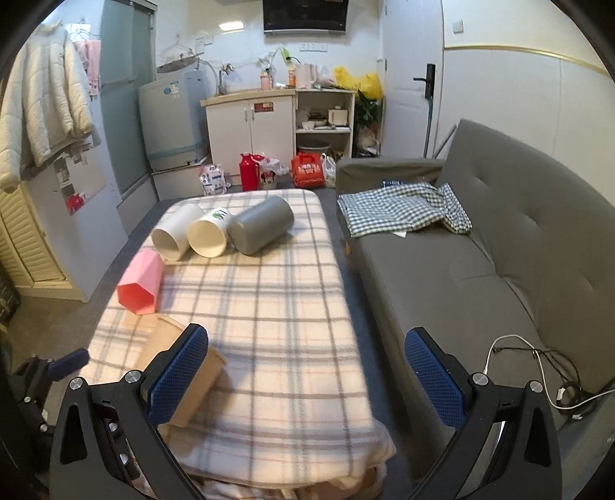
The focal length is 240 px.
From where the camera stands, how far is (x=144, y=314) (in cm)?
28.7

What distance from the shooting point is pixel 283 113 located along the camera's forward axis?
1587mm

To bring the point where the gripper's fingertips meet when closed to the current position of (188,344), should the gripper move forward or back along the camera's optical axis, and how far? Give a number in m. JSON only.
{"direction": "back", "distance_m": 0.043}

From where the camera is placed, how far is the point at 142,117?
1304mm

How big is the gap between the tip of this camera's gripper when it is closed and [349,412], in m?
0.145

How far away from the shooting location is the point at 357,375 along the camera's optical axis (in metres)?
0.233

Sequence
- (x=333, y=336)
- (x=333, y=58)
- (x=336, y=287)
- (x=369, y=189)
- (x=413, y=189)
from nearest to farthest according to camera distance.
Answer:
1. (x=333, y=336)
2. (x=336, y=287)
3. (x=413, y=189)
4. (x=369, y=189)
5. (x=333, y=58)

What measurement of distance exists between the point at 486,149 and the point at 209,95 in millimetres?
2163

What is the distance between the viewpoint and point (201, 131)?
1640 mm

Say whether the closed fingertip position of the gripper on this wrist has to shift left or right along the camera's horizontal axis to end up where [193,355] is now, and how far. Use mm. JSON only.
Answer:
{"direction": "left", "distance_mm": 51}

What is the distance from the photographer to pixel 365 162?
1007 mm

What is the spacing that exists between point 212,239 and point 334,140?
6.209ft

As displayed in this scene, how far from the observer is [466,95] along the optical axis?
2.510 ft

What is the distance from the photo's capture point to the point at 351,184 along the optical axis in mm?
1037

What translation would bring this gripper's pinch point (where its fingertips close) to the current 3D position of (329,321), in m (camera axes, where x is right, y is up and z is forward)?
(0.027, -0.043, 0.163)

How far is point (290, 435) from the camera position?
0.597ft

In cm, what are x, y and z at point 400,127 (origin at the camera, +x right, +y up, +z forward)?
(71.7, 101.1, 152.8)

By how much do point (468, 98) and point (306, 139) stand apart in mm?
1403

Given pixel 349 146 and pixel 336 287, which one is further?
pixel 349 146

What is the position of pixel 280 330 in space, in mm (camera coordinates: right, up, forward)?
(-34, -89, 283)

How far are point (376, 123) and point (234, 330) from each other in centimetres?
219.0

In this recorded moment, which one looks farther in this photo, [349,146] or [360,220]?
[349,146]

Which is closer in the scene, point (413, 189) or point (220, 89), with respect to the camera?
point (413, 189)

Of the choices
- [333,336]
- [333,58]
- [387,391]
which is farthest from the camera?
[333,58]

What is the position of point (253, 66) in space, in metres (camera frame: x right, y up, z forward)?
(-0.492, 1.726, 1.576)

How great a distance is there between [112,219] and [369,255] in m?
1.554

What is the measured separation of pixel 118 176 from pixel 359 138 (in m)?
2.053
